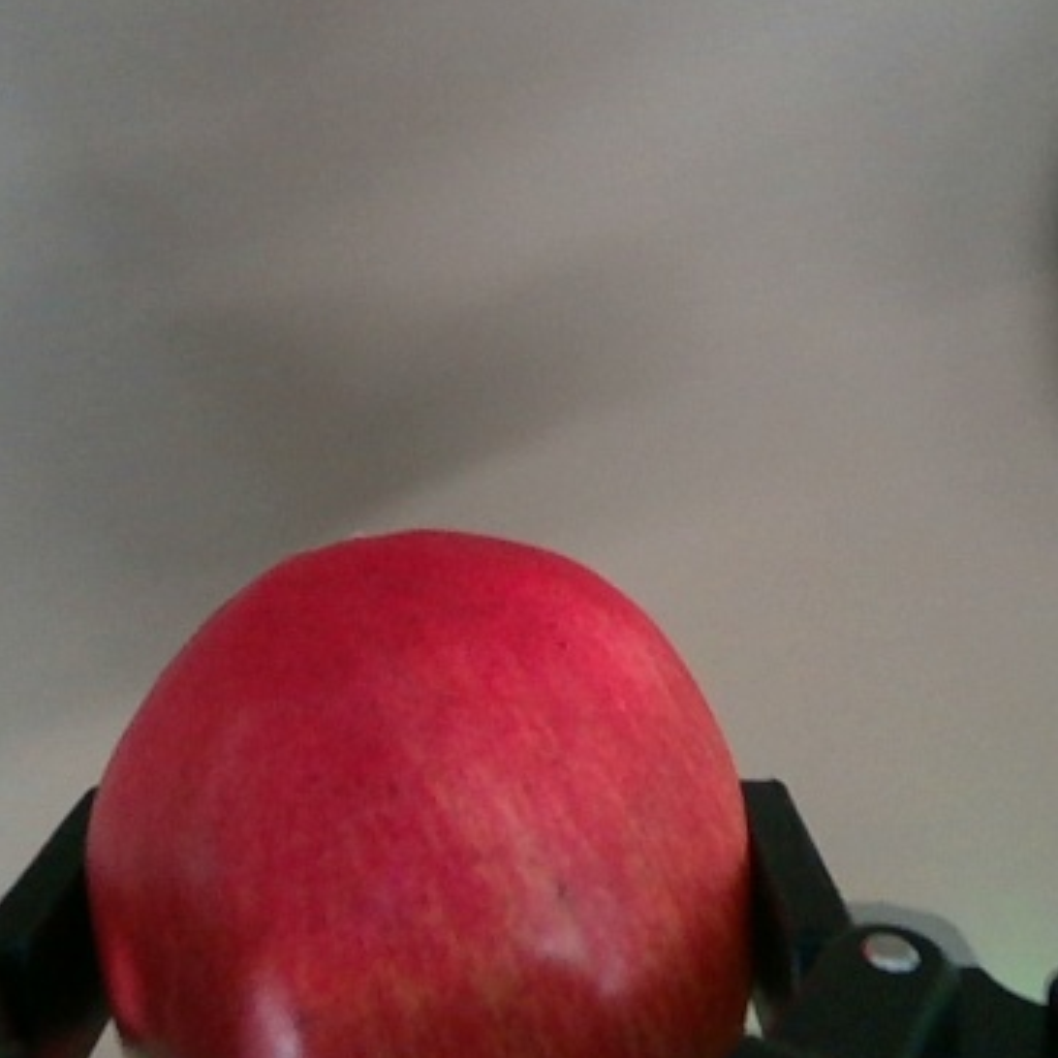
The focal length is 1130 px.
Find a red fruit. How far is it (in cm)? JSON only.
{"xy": [420, 838], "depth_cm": 10.1}
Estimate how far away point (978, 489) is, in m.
0.308
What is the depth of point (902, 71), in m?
0.243
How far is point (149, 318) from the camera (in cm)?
27.3
